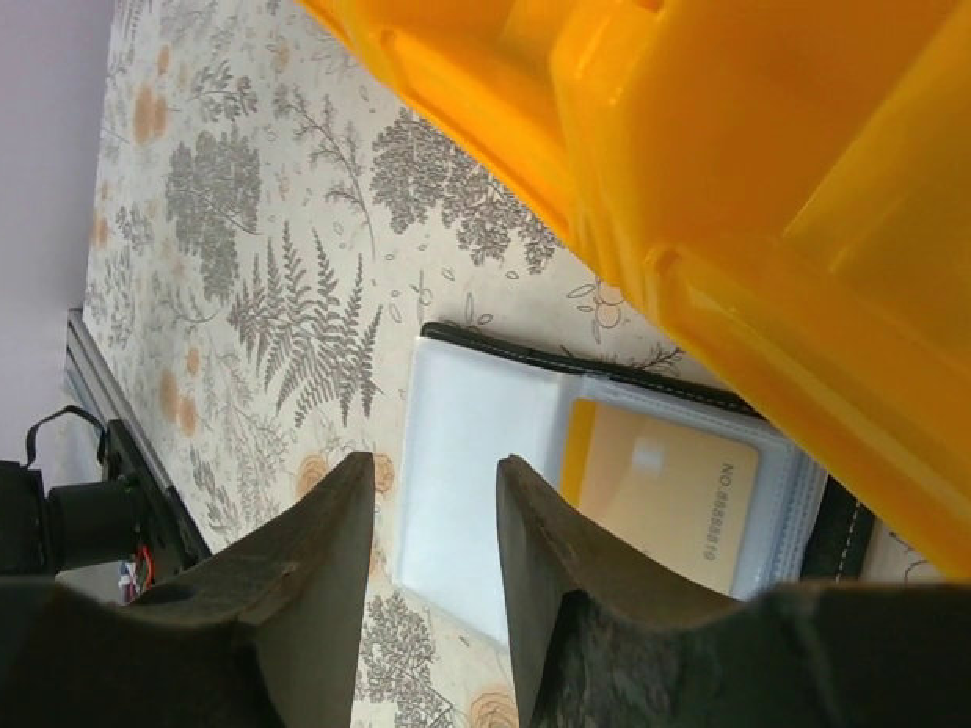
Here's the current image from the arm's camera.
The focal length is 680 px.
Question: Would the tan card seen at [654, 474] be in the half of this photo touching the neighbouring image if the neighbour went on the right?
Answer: Yes

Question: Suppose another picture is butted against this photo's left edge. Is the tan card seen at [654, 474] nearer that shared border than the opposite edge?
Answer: No

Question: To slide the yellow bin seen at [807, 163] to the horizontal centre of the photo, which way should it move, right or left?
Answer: Left

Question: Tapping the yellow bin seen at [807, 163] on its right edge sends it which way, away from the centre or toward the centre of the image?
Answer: Toward the centre

